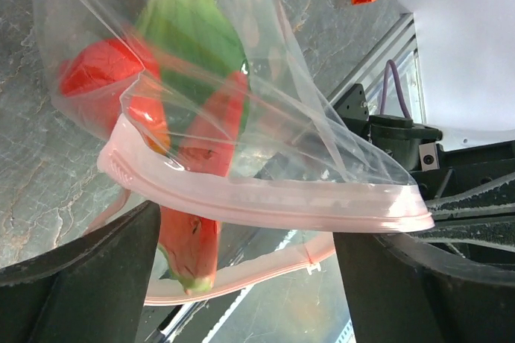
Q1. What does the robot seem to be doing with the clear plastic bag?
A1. Opening or sealing it

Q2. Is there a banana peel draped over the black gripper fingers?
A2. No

Q3. Left or right of the gripper: the spot at (188, 238)? Tell me briefly.
A3. The answer is left.

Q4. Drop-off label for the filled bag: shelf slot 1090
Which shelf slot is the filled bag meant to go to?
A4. Slot 1090

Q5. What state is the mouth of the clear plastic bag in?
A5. Open

